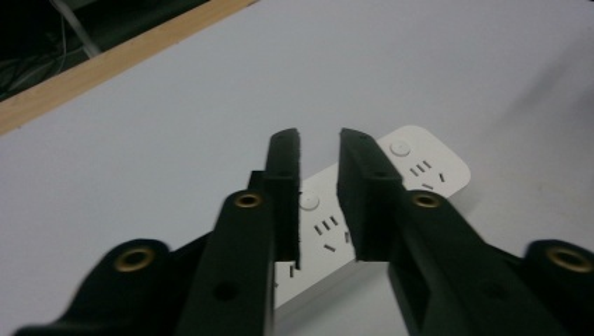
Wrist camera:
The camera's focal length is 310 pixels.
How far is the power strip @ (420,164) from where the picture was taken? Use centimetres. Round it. 23 cm
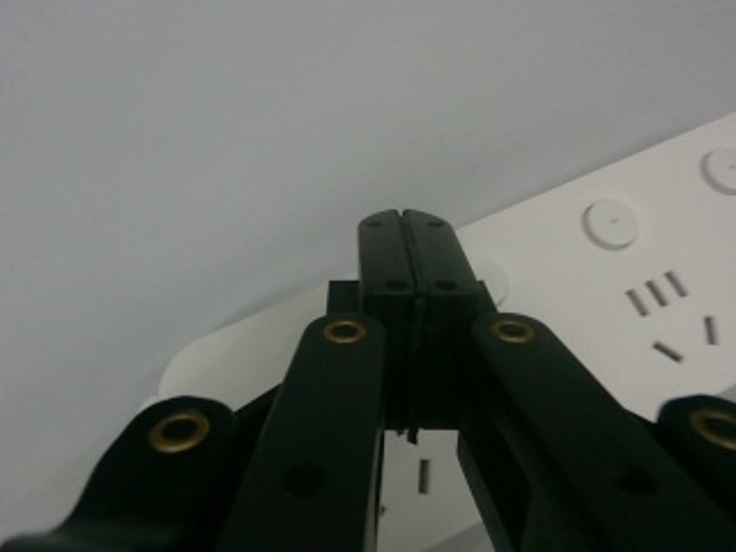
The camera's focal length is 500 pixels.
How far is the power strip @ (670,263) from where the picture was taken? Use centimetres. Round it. 14 cm
